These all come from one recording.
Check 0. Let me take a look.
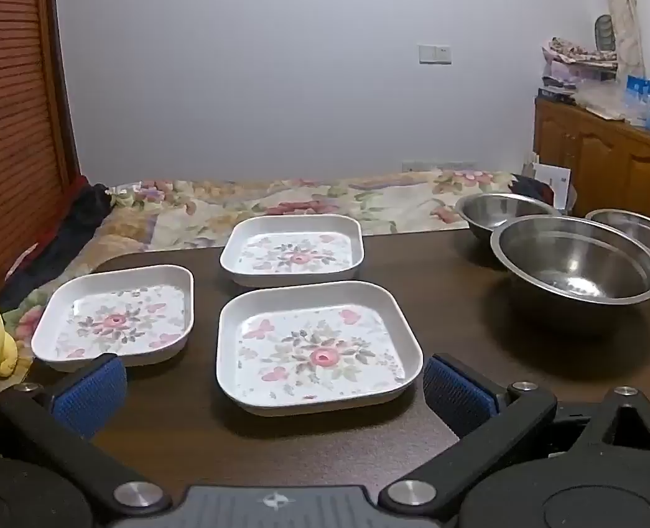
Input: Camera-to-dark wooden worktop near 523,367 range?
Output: About 0.34 metres.
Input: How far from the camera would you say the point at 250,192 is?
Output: It's roughly 1.55 metres from the lens.
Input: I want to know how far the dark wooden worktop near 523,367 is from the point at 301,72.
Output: I get 2.02 metres.
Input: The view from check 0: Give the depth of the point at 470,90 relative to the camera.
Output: Roughly 2.18 metres.
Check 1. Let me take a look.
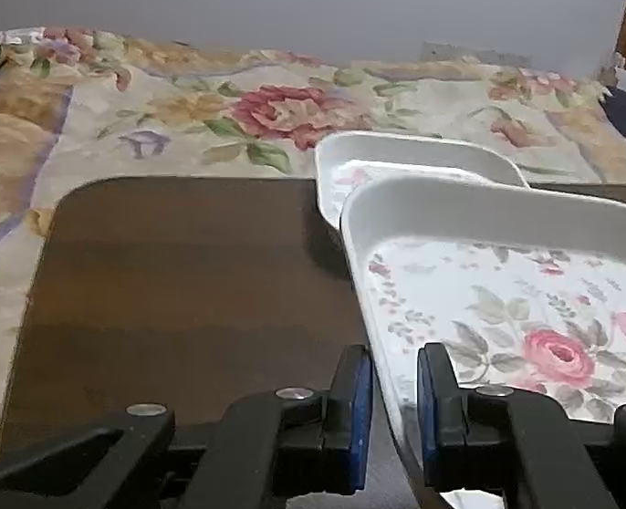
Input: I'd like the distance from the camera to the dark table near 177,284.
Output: The depth is 0.37 metres.
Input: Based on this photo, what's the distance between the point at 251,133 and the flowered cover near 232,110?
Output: I'd say 0.09 metres.
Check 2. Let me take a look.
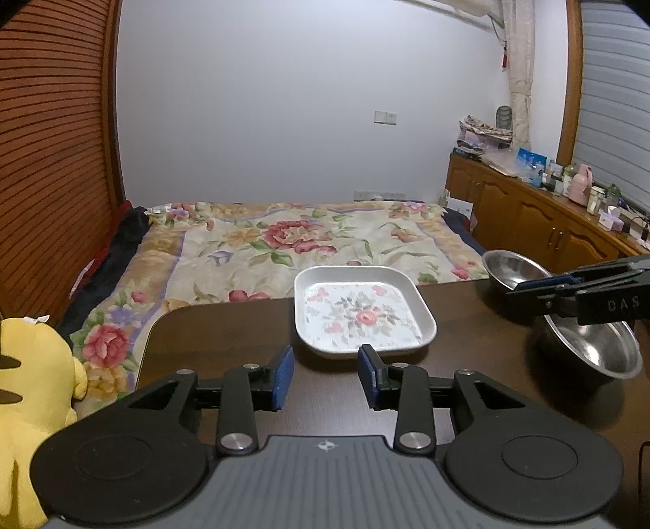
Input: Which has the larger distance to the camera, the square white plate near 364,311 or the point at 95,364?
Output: The more distant is the point at 95,364.
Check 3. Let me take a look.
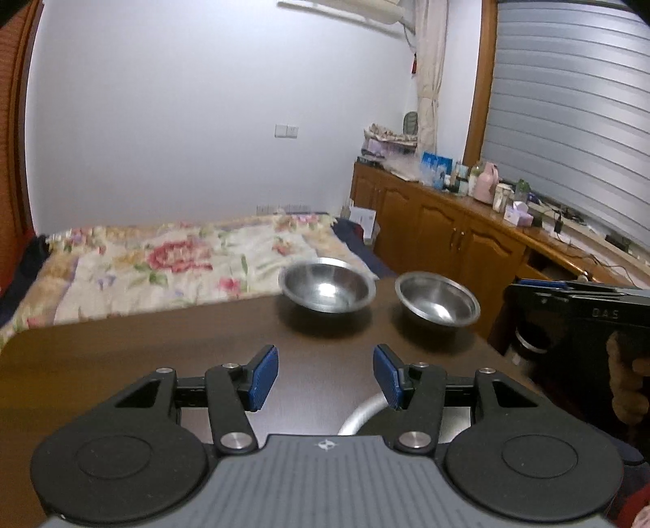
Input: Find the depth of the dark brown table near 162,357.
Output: It's about 0.30 metres away.
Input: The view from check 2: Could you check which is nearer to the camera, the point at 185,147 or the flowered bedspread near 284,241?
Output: The flowered bedspread near 284,241 is nearer the lens.
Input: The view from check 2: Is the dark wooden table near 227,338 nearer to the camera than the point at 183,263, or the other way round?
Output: The dark wooden table near 227,338 is closest.
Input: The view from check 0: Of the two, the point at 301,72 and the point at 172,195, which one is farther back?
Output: The point at 301,72 is further.
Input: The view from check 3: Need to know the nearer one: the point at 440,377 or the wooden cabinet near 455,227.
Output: The point at 440,377 is closest.
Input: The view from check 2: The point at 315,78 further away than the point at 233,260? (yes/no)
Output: yes
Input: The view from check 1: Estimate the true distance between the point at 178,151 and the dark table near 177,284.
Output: Roughly 0.72 metres in a straight line.
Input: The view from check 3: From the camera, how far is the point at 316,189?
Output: It's about 2.26 metres away.
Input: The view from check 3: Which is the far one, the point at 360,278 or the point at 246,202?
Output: It would be the point at 246,202.
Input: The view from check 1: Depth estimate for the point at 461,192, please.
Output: Roughly 0.23 metres.
